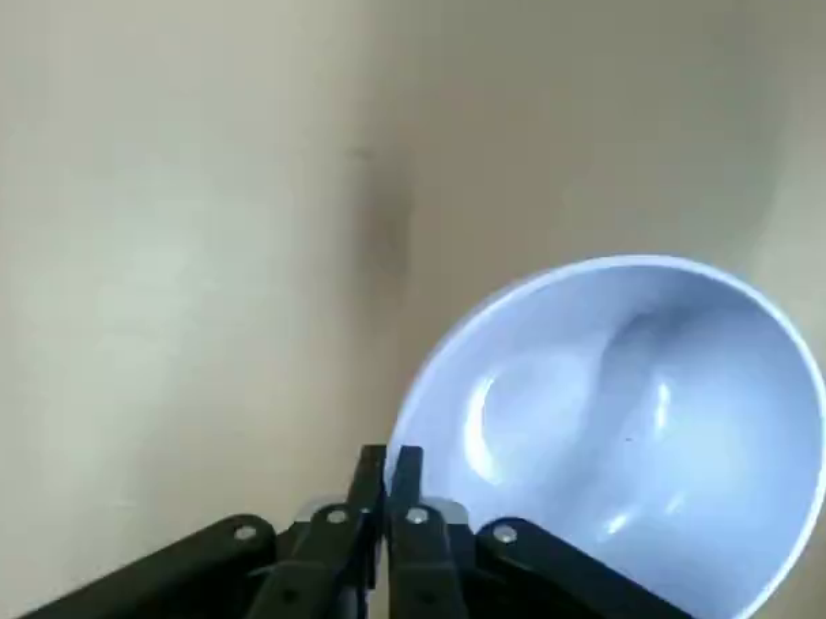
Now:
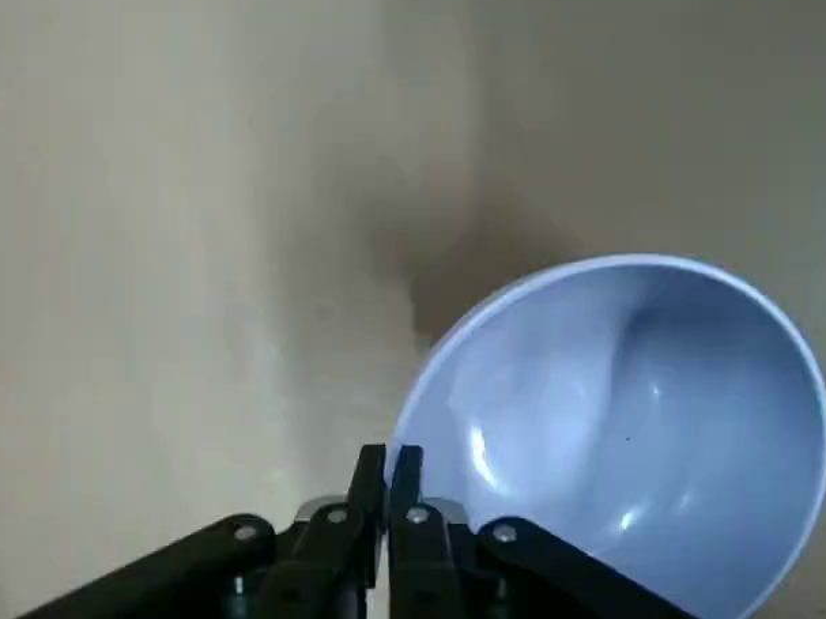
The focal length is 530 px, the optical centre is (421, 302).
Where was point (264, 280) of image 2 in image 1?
out of view
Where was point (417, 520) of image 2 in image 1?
on the gripper
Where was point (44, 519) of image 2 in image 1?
out of view
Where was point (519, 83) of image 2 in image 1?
out of view
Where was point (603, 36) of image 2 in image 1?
out of view
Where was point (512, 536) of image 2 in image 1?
on the gripper
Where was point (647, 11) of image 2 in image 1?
out of view
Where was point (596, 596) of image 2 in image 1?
on the gripper
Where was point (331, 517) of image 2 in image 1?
on the gripper
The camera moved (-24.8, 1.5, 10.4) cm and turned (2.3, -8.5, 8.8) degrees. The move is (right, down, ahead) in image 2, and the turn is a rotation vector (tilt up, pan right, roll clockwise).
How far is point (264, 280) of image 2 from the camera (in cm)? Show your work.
Match in image 1: out of view, so can't triangulate
Estimated depth ≈ 19.6 cm
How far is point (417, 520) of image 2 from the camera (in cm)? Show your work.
Match in image 1: it moves with the camera, so can't triangulate
Estimated depth ≈ 10.7 cm
